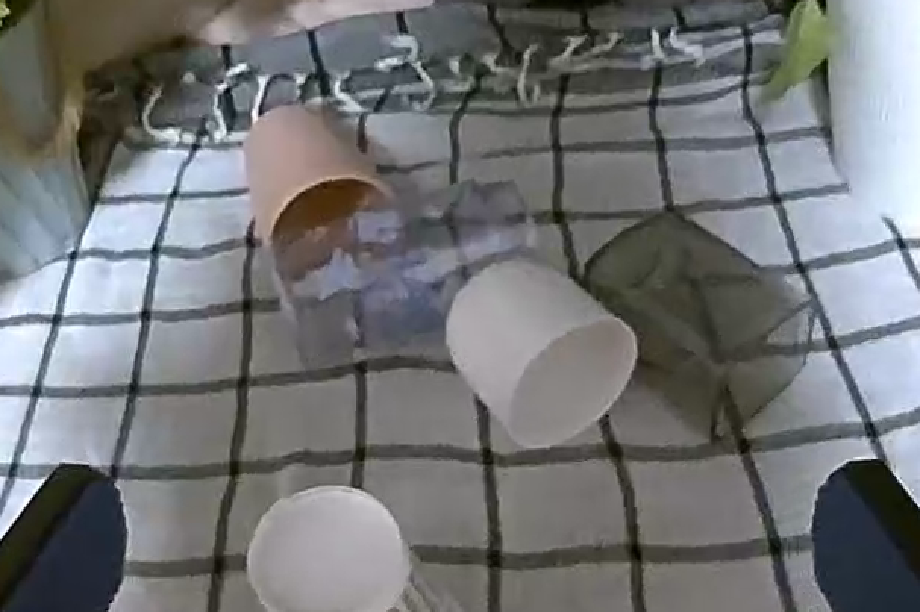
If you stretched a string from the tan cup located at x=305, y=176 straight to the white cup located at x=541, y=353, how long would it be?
Close to 16.4 cm.
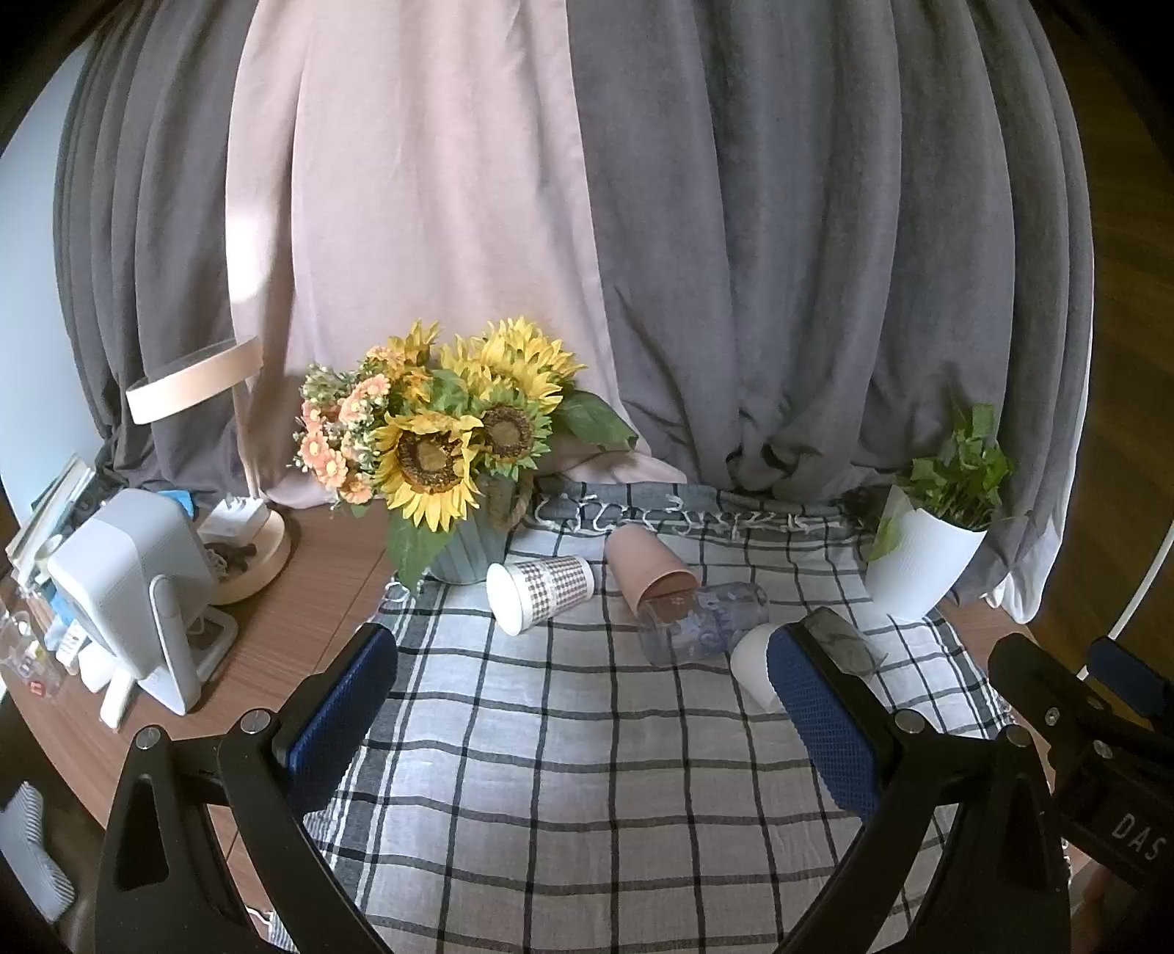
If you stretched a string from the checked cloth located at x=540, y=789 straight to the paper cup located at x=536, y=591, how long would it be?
Close to 18.3 cm.
